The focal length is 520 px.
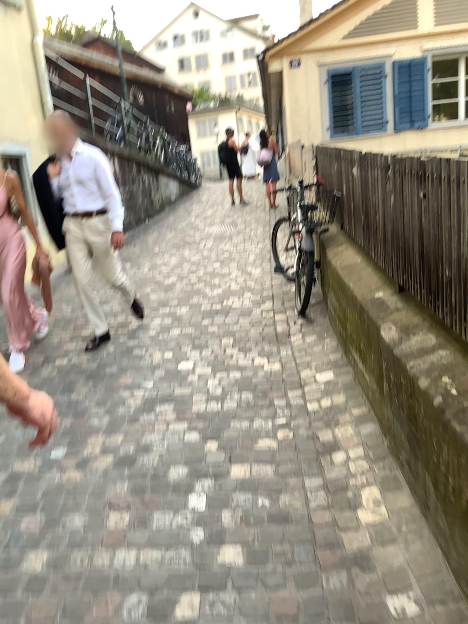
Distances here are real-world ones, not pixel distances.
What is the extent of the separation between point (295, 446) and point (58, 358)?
2.09 metres

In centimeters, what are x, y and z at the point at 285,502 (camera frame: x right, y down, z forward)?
(21, 80, 217)

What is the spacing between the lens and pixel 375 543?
1.88 metres

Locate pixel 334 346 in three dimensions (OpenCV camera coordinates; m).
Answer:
(0.69, 0.25, 3.61)

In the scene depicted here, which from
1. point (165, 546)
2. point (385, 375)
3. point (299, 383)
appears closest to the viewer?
point (165, 546)

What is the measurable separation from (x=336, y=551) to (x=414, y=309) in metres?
1.05

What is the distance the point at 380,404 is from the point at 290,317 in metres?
1.96

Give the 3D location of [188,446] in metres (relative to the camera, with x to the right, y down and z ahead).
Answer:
(-0.24, 0.68, 2.62)

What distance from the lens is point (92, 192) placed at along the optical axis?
12.5 feet

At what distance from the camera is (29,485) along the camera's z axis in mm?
2410

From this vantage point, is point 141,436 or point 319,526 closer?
point 319,526

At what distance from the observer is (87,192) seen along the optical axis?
380 centimetres

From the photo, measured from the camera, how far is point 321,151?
473cm

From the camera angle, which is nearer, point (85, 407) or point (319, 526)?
point (319, 526)

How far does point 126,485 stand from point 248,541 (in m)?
0.67

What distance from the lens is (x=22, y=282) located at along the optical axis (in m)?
3.80

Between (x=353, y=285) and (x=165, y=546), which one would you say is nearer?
(x=165, y=546)

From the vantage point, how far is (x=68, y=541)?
6.70ft

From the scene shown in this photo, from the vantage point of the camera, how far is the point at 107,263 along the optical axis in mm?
3992

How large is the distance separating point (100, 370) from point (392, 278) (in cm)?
208

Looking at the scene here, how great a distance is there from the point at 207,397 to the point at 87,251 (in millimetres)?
1604

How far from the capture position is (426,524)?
185 centimetres

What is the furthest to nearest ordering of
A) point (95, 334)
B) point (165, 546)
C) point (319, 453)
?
point (95, 334) → point (319, 453) → point (165, 546)
